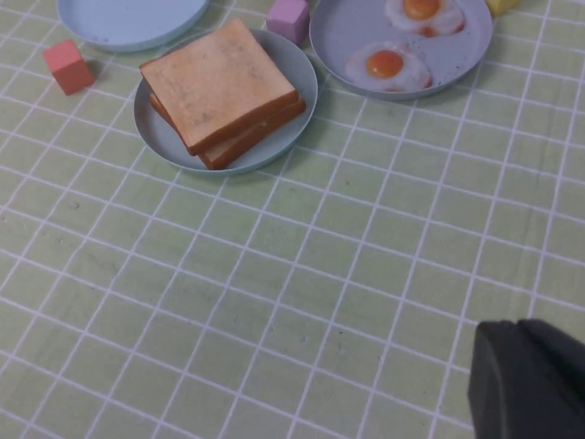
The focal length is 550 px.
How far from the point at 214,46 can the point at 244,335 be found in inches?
11.49

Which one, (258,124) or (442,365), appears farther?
(258,124)

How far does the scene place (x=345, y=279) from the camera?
0.468 meters

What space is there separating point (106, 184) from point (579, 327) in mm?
437

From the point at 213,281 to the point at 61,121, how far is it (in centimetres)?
26.3

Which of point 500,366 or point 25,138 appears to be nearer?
point 500,366

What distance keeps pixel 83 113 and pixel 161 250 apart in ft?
0.654

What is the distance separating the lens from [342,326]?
44.8 centimetres

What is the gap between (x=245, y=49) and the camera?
55.1 centimetres

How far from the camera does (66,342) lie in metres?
0.467

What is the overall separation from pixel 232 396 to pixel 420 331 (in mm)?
156

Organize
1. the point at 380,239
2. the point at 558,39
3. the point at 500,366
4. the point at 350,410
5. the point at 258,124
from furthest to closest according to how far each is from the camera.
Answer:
1. the point at 558,39
2. the point at 258,124
3. the point at 380,239
4. the point at 350,410
5. the point at 500,366

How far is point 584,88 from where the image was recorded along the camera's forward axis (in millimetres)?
542

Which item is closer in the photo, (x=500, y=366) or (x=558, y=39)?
(x=500, y=366)

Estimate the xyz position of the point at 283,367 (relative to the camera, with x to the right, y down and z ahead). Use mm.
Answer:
(-7, 118, 436)

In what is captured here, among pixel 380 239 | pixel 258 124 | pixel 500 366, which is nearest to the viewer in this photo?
pixel 500 366

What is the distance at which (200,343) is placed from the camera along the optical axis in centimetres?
45.4

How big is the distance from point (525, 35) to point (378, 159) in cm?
21.9

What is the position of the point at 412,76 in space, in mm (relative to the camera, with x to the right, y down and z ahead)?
(122, -144, 562)

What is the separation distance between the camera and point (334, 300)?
0.460 m

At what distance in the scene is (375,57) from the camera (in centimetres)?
57.8

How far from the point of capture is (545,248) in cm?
46.3

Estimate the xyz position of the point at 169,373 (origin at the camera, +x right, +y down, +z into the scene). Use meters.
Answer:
(-0.099, 0.124, 0.444)
